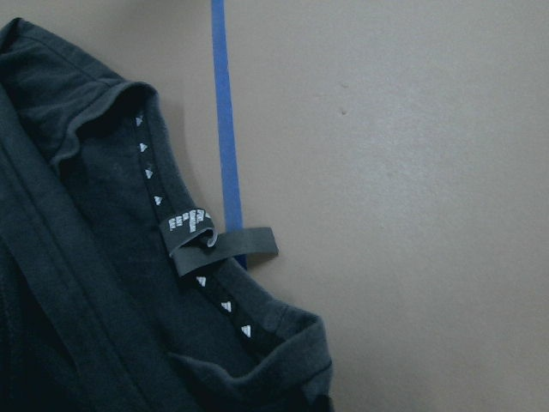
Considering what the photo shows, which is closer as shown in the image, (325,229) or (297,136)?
(325,229)

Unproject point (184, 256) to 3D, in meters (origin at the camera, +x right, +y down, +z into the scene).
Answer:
(-0.047, 0.026, 0.202)

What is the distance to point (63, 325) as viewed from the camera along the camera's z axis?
17.6 cm

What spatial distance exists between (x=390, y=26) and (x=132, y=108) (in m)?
0.18

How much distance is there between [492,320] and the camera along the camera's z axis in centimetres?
18.3

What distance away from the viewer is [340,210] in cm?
21.6

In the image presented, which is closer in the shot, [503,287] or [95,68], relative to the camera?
[503,287]

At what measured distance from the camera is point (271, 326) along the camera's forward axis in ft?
0.60

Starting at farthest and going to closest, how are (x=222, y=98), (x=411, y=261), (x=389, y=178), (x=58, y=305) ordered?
(x=222, y=98)
(x=389, y=178)
(x=411, y=261)
(x=58, y=305)

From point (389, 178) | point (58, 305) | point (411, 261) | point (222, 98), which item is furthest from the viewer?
point (222, 98)

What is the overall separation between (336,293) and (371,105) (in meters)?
0.12

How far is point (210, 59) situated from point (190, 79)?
0.069 feet

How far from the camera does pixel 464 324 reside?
0.18 metres

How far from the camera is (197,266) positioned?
19.9 centimetres

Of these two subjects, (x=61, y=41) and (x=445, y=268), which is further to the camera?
(x=61, y=41)

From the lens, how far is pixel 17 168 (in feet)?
0.68

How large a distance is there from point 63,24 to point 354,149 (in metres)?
0.26

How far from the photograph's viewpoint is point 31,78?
0.27 m

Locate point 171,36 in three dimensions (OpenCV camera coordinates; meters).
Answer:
(-0.077, -0.124, 0.292)

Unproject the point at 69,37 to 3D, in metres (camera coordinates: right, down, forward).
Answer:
(-0.160, -0.129, 0.306)

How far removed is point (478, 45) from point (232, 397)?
252 millimetres

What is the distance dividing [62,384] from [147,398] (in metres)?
0.05

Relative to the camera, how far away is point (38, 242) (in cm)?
18.9
